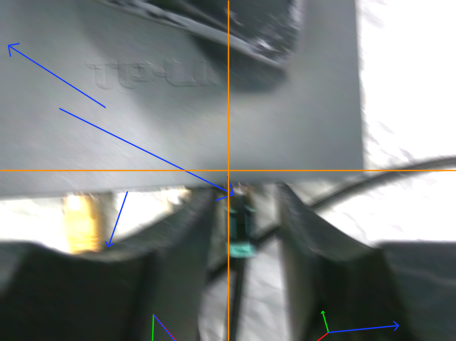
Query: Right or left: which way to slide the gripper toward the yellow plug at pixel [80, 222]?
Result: left
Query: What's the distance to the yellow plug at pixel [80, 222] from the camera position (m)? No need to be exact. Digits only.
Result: 0.14
